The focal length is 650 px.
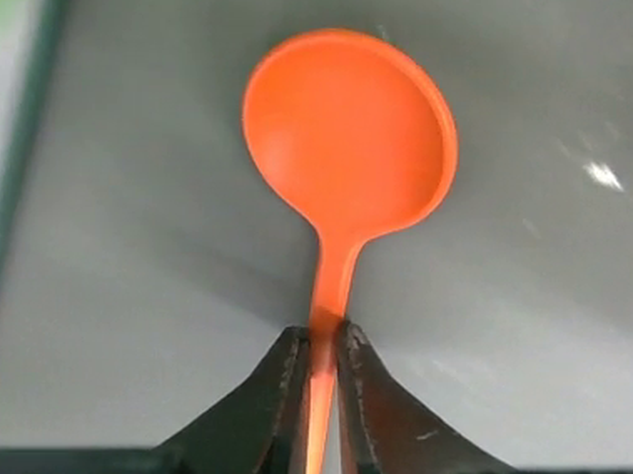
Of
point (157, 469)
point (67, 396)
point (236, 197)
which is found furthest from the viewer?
point (67, 396)

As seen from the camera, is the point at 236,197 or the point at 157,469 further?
the point at 236,197

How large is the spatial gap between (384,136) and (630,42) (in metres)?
0.045

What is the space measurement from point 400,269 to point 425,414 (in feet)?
0.161

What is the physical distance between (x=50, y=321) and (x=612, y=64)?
0.437 ft

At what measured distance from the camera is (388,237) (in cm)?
13.4

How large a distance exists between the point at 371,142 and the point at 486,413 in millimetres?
70

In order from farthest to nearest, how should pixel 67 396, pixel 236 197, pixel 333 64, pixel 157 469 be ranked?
1. pixel 67 396
2. pixel 236 197
3. pixel 333 64
4. pixel 157 469

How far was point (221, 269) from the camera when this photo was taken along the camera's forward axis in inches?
5.64

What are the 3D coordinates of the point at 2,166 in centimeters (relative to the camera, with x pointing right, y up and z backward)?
(-6.7, 1.5, -13.9)

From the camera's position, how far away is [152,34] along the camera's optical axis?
12.5 cm

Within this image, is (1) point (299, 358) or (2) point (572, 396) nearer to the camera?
(1) point (299, 358)

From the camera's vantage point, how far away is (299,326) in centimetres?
14.4

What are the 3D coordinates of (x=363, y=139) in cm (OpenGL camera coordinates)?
(0.8, 1.7, -11.8)

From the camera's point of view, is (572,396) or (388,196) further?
(572,396)

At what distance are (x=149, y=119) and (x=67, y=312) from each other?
0.054 m

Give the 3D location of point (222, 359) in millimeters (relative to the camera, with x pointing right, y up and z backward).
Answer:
(-22, -29, -153)

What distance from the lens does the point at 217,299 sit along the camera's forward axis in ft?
0.480

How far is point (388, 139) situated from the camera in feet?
0.383

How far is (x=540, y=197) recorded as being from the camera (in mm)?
126

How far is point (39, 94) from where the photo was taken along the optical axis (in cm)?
13.4

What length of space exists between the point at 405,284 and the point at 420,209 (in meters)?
0.023

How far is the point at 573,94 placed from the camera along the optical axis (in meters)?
0.117
